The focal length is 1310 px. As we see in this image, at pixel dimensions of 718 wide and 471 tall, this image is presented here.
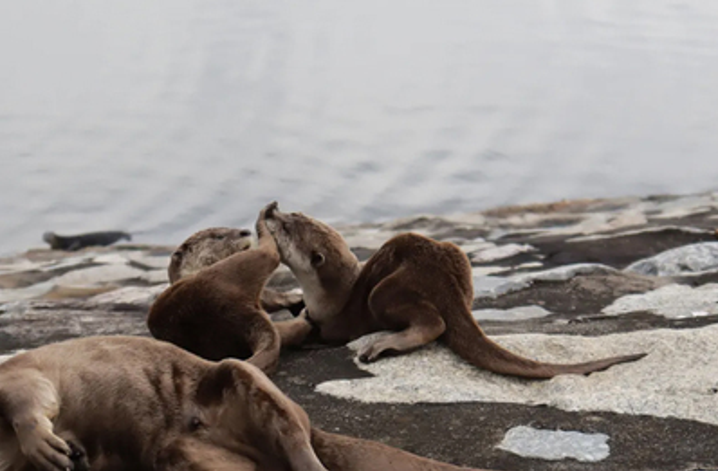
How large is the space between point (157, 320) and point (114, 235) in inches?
258

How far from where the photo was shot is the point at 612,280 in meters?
6.14

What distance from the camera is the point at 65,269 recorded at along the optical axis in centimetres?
916

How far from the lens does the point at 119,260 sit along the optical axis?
932 cm

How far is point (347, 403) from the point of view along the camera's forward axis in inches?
158

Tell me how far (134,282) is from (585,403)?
186 inches

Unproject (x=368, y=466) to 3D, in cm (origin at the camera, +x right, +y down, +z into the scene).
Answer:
(2, 56, 318)

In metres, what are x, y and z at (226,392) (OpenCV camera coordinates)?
(-0.34, 0.41, 3.40)

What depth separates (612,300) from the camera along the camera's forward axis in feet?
18.8

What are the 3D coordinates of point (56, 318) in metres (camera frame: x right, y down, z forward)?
(-1.43, 0.39, 6.13)

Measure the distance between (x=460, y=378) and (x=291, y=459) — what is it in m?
1.20

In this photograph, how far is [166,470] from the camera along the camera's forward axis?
326cm

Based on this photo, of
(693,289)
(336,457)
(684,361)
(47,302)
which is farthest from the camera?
(47,302)

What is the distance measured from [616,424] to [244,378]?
1075 millimetres

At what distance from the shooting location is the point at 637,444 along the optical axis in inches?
139

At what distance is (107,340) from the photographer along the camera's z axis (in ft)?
12.0

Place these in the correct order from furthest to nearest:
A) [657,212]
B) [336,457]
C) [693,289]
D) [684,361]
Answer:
[657,212] → [693,289] → [684,361] → [336,457]

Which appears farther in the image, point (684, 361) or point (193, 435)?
point (684, 361)

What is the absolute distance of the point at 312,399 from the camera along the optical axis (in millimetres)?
4084

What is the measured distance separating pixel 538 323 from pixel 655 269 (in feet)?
5.24

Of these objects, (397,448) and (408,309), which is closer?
(397,448)

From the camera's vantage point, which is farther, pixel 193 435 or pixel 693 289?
pixel 693 289

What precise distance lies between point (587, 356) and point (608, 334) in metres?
0.29
